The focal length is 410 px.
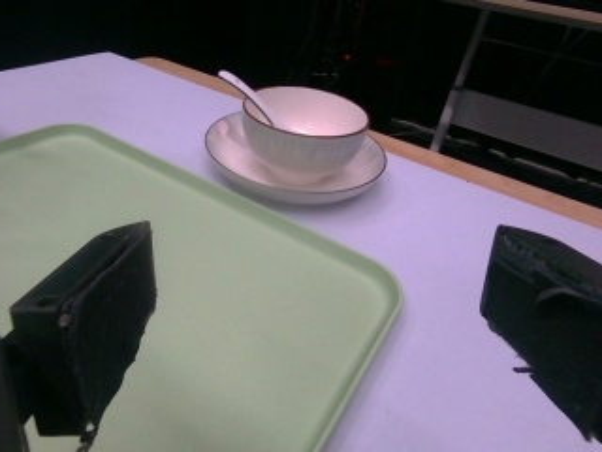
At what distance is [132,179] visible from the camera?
36.1 centimetres

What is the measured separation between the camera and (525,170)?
203.3 centimetres

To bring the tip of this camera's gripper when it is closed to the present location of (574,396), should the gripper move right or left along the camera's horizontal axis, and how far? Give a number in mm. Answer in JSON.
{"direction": "right", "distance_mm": 42}

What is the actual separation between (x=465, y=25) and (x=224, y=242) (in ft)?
5.924

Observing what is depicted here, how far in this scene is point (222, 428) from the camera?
200 mm

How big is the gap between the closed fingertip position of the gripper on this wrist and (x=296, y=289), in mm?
177

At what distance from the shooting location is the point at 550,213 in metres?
0.434

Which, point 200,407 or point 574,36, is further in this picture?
point 574,36

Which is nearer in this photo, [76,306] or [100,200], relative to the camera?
[76,306]

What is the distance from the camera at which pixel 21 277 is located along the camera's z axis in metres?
0.253

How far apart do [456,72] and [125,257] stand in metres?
1.986

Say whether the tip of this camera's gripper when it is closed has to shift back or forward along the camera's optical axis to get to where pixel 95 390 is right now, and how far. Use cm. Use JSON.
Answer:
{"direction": "back", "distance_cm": 4.3}

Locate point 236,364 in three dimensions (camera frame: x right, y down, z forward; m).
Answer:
(-0.037, 0.078, 0.230)

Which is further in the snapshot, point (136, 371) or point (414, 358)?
point (414, 358)

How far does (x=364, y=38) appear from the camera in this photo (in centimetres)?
188.1

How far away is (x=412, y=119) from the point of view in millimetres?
2010

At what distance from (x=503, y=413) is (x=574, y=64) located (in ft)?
5.818

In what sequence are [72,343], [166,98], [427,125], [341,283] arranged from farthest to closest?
[427,125], [166,98], [341,283], [72,343]

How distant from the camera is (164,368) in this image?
22.1cm

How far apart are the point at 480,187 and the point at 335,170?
7.57 inches

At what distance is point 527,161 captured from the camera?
2.054 meters

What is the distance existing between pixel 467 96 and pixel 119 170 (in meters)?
1.661

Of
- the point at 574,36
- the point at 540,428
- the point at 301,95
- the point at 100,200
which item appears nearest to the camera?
the point at 540,428

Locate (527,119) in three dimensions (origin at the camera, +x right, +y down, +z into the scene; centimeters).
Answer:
(90.4, -42.6, 168.0)

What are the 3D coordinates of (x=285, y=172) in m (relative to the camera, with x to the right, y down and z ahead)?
(-0.015, -0.047, 0.359)

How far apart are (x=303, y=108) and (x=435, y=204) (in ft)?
0.536

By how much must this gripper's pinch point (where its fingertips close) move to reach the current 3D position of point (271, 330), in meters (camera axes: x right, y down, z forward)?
(-0.021, 0.058, 0.141)
